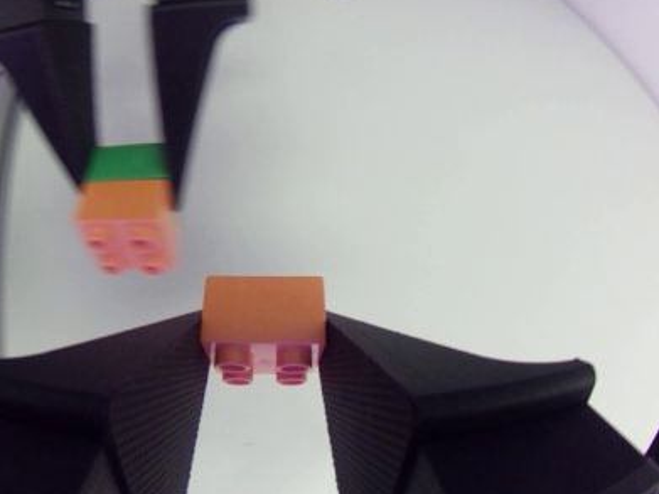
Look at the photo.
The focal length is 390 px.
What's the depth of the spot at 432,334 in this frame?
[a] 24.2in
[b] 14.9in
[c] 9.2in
[c]
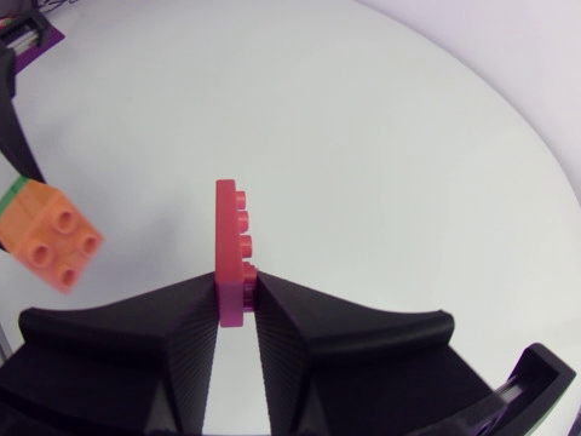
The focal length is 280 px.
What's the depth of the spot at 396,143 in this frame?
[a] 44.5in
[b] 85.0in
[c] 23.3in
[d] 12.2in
[d]
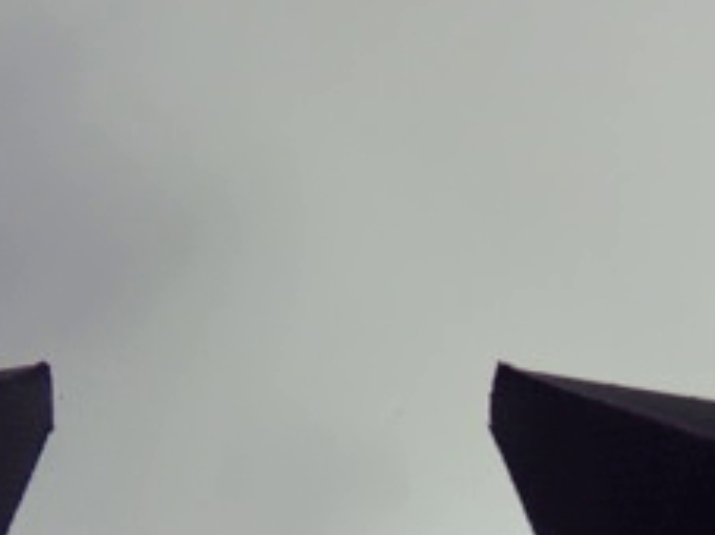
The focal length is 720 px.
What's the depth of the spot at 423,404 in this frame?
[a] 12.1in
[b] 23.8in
[a]
